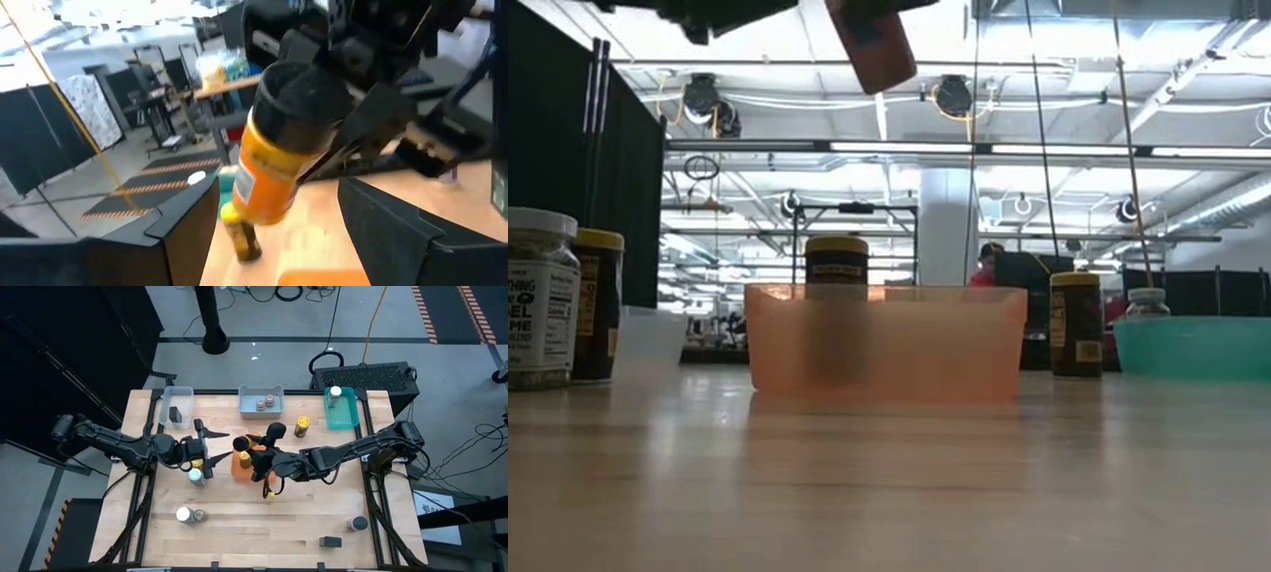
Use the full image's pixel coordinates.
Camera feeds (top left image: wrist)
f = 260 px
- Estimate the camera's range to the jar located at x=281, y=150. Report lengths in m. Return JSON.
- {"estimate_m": 0.118}
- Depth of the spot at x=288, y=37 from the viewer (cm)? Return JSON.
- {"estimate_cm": 17.0}
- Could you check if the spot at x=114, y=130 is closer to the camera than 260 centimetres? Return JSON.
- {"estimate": false}
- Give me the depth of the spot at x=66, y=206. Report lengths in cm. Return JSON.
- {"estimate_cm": 329.7}
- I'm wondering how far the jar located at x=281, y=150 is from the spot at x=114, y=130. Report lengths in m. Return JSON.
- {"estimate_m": 6.487}
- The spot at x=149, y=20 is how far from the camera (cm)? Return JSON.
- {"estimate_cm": 476.3}
